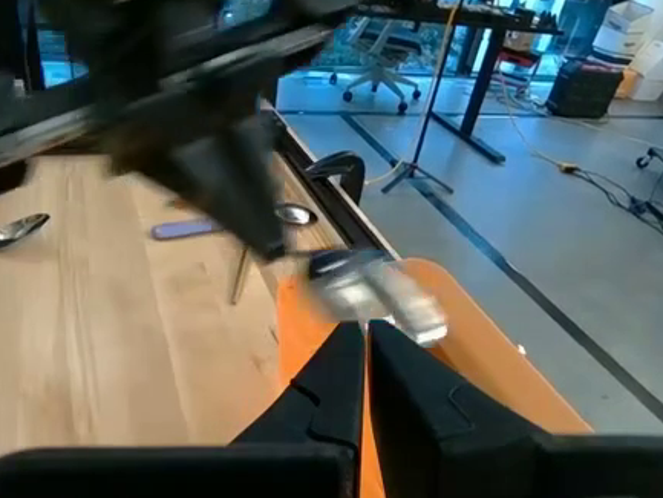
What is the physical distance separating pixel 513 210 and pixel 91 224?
2.461 m

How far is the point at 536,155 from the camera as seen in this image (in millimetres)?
3309

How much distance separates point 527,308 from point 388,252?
1.641 meters

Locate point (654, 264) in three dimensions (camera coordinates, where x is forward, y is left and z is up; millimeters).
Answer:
(2393, -1540, -74)

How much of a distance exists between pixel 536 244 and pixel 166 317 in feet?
7.449

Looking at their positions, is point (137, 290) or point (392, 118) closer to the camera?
point (137, 290)

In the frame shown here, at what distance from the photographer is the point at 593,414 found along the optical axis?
1.541 meters

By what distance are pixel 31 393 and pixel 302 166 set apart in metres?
0.378

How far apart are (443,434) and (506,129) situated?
389.3 centimetres

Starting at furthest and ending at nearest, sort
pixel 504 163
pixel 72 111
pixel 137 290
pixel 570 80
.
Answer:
pixel 570 80, pixel 504 163, pixel 137 290, pixel 72 111

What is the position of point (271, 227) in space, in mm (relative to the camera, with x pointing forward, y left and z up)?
(207, 25, 9)

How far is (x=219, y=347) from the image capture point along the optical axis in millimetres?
352

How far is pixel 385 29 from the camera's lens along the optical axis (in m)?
3.348

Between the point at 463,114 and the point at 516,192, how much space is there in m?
1.014

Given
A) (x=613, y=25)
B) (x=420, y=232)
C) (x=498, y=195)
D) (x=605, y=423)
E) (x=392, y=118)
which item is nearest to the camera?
(x=605, y=423)

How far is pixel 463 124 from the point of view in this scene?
3.348 metres

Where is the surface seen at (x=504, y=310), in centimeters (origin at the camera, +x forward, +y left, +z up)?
(190.7, -65.8, -23.4)

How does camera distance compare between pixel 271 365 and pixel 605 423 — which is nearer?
pixel 271 365

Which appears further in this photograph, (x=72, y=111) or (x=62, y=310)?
(x=62, y=310)

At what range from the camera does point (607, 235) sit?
2549mm

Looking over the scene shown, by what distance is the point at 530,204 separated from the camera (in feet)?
8.874

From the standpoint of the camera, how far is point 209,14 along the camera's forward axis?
0.192m

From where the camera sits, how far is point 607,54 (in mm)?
4874
